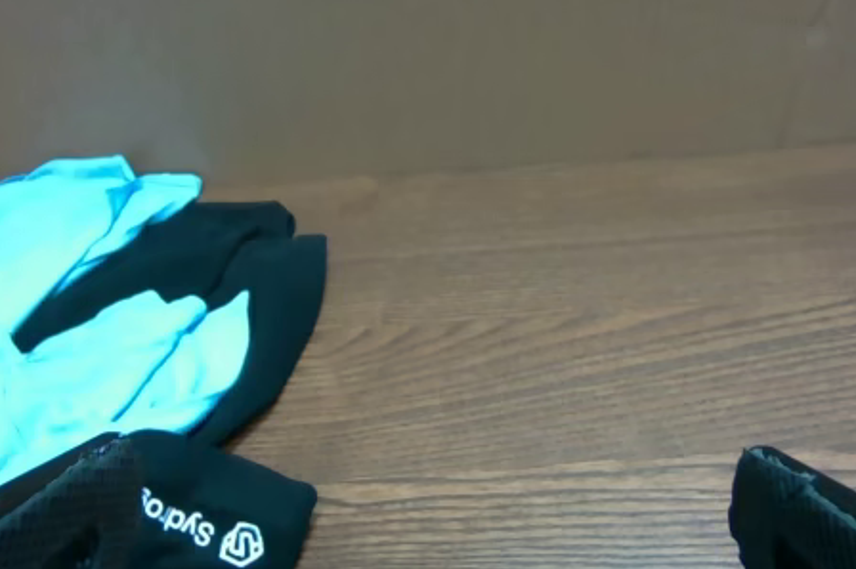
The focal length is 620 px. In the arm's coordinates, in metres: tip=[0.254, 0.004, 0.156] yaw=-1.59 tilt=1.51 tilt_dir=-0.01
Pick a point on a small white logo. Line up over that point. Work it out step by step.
Small white logo: pixel (241, 550)
Where the gripper would land: below the image
Error right in the image ≈ -0.090 m
Error up in the image ≈ 0.091 m
Image right, in the arm's axes = (cos(yaw), sin(yaw)) = (cos(-1.59), sin(-1.59)) = (-0.019, -1.000)
Image up, in the arm's axes = (-sin(yaw), cos(yaw)) = (1.000, -0.019)
Move = error right · image right + error up · image up = -0.090 · (-0.019, -1.000) + 0.091 · (1.000, -0.019) = (0.093, 0.088) m
Target = tip + move = (0.254, 0.004) + (0.093, 0.088) = (0.347, 0.092) m
Distance to move = √(0.093² + 0.088²) = 0.128 m
Lined up before the move (within 0.02 m)? 0.128 ≥ 0.02, so no
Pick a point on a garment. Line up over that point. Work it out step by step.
Garment: pixel (224, 249)
Where the gripper would land: below the image
Error right in the image ≈ -0.178 m
Error up in the image ≈ 0.349 m
Image right, in the arm's axes = (cos(yaw), sin(yaw)) = (cos(-1.59), sin(-1.59)) = (-0.019, -1.000)
Image up, in the arm's axes = (-sin(yaw), cos(yaw)) = (1.000, -0.019)
Move = error right · image right + error up · image up = -0.178 · (-0.019, -1.000) + 0.349 · (1.000, -0.019) = (0.352, 0.171) m
Target = tip + move = (0.254, 0.004) + (0.352, 0.171) = (0.606, 0.175) m
Distance to move = √(0.352² + 0.171²) = 0.391 m
Lined up before the move (within 0.02 m)? 0.391 ≥ 0.02, so no
